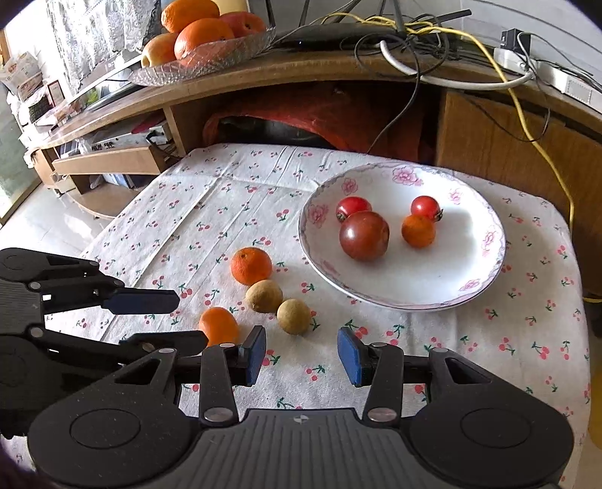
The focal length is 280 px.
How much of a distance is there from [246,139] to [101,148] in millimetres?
404

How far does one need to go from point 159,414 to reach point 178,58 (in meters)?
0.409

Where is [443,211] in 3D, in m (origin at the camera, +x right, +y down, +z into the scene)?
(0.143, -0.054, 0.256)

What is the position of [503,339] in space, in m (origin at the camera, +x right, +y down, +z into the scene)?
(0.156, 0.058, 0.171)

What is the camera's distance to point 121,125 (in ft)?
1.626

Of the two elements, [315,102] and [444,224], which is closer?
[444,224]

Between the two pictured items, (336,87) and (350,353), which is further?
(336,87)

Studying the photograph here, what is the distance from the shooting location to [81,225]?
38.36 inches

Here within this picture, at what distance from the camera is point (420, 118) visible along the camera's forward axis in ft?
1.344

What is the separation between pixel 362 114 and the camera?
377 mm

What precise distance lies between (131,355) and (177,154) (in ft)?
1.398

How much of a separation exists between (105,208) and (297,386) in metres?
0.803

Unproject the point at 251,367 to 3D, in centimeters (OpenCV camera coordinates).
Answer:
(-1.9, 3.8, 9.9)

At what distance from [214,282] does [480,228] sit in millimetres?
254

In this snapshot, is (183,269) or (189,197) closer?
(183,269)

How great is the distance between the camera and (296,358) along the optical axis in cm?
19.6

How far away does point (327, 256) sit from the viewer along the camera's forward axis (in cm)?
23.1

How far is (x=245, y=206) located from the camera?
0.317 metres

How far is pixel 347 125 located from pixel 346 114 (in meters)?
0.020

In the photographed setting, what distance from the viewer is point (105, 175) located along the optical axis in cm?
74.8

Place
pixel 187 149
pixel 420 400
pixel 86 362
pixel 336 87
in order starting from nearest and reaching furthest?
pixel 86 362 < pixel 420 400 < pixel 336 87 < pixel 187 149

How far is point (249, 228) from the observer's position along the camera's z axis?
294 millimetres

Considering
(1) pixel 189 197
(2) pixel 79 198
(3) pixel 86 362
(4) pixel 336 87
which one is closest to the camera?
(3) pixel 86 362
